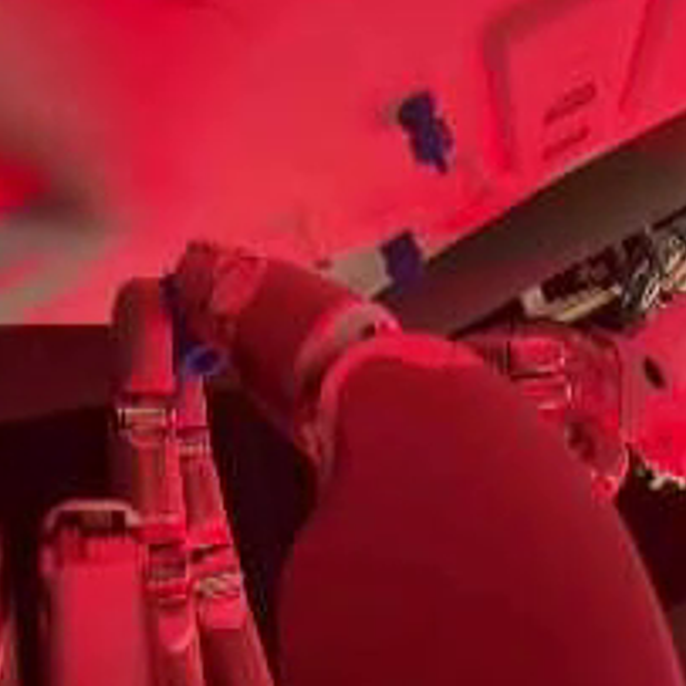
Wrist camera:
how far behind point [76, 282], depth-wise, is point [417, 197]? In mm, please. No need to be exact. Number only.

82

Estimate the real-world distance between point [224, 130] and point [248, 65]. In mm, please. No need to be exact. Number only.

19

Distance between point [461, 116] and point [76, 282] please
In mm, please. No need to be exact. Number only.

146

